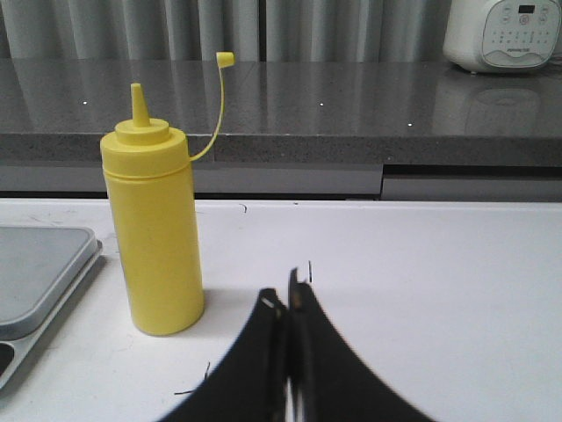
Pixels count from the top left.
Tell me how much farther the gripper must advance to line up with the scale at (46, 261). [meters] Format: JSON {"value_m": 0.256}
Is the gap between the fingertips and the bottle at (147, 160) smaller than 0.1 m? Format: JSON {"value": false}
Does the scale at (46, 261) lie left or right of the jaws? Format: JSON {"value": "left"}
